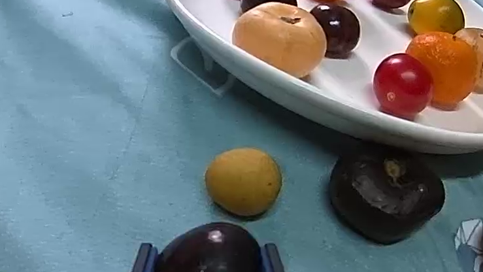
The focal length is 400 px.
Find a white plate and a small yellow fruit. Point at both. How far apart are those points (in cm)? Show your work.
White plate: at (455, 136), depth ≈ 14.1 cm
Small yellow fruit: at (244, 182), depth ≈ 14.2 cm
Gap across the image ≈ 9.0 cm
Depth gap = 14.2 - 14.1 = 0.1 cm
Distance = √(gap across the image² + depth gap²) = √(9.0² + 0.1²) = 9.0 cm
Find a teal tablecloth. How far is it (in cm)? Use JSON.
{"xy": [10, 103], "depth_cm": 17.8}
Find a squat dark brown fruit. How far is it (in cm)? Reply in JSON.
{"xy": [386, 195], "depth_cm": 14.0}
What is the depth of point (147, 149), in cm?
16.9
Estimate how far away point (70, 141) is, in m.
0.167
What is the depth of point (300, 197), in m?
0.160
